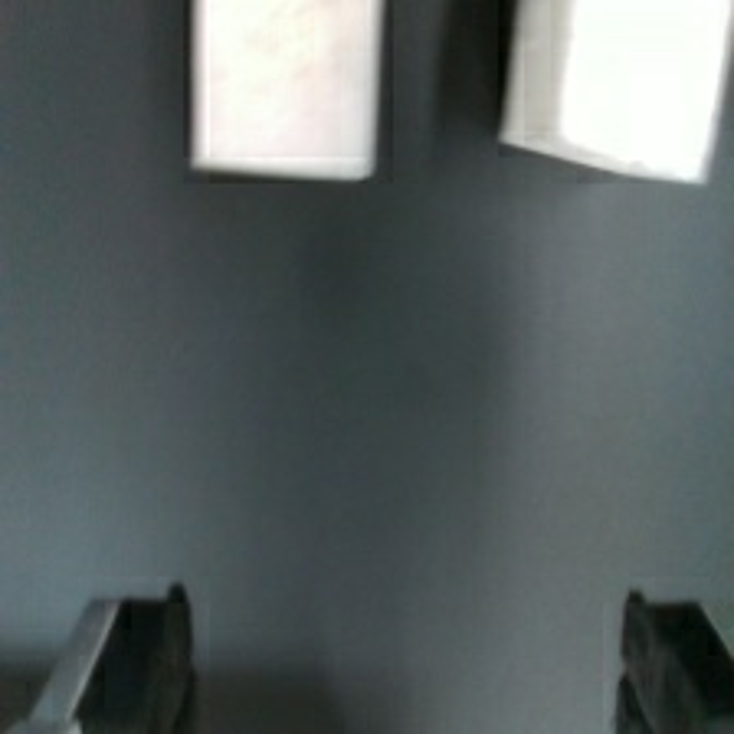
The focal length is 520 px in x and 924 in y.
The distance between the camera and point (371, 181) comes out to 12.4 cm.
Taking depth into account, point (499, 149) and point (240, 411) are 7.3 cm apart.
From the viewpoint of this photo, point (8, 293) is 12.1 cm away.
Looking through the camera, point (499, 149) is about 12.5 cm away.
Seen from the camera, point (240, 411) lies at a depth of 12.9 cm.
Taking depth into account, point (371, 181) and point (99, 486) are 7.9 cm apart.
